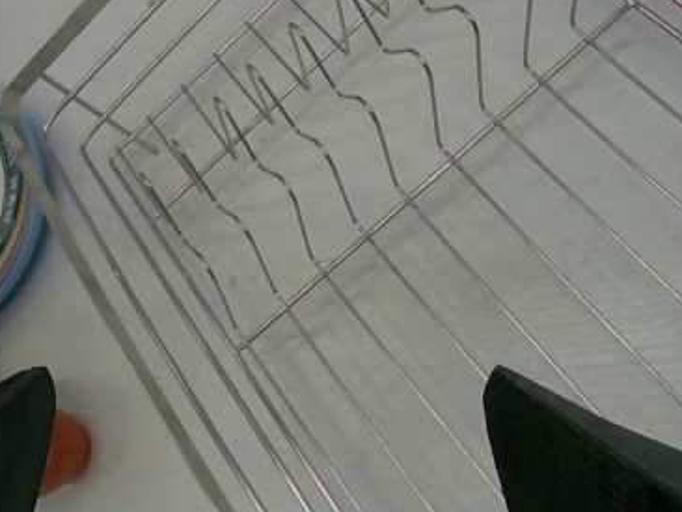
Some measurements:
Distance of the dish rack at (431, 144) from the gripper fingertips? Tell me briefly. Measured from the fingertips, the dish rack at (431, 144) is 29.4 cm away.
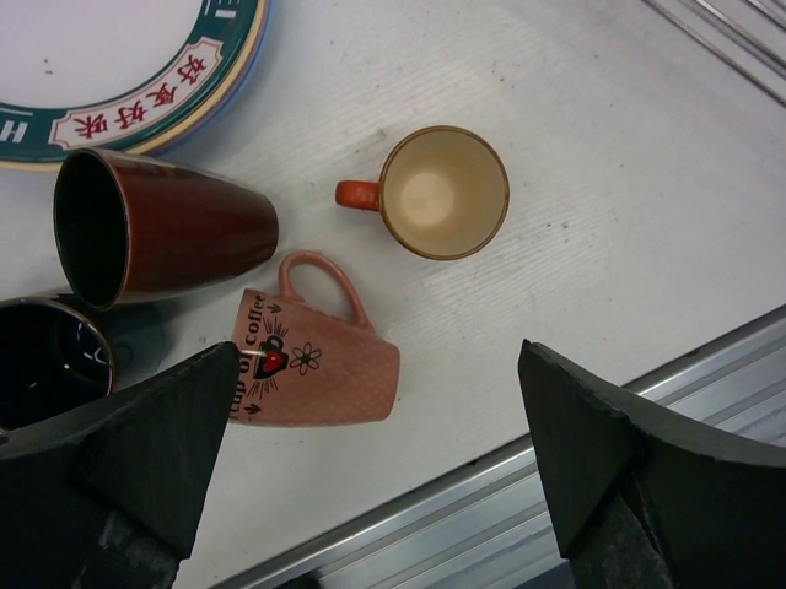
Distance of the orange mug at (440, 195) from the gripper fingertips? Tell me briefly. Measured from the fingertips, the orange mug at (440, 195) is 15.9 cm away.
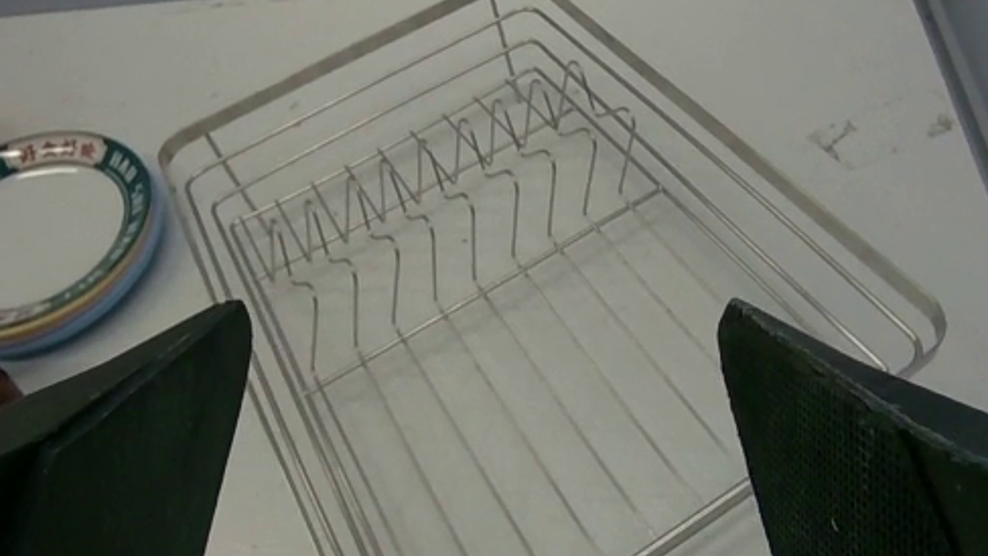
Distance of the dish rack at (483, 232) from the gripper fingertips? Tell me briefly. Measured from the fingertips, the dish rack at (483, 232) is 43.8 cm away.
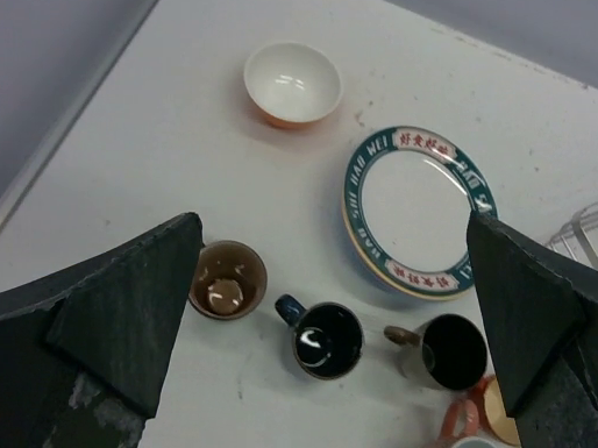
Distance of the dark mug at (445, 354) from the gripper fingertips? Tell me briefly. Measured from the fingertips, the dark mug at (445, 354) is 32.8 cm away.
